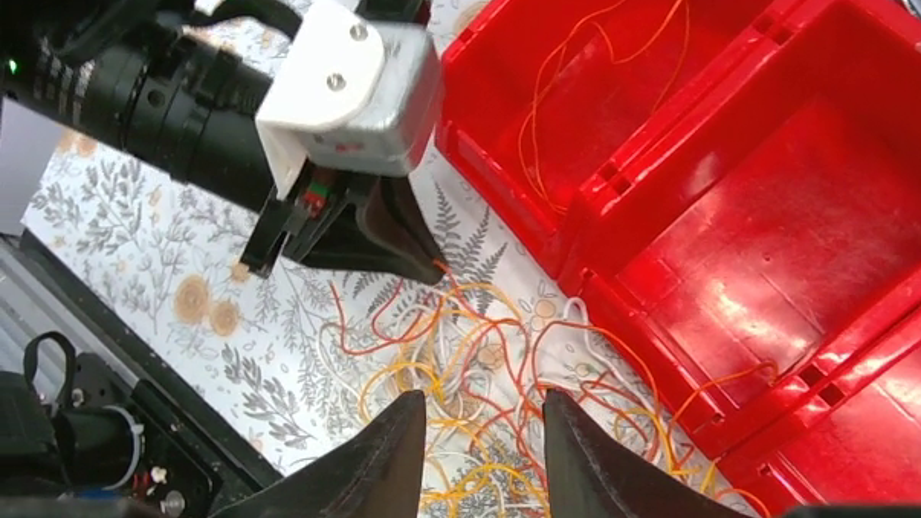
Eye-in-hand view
(1) Seen through the back of a slide of this image, which side holds the black cylinder near (171, 100), right or left?
Solution: right
(2) In standard image coordinates, is the x value of the black cylinder near (171, 100) less than half the image width?
Solution: yes
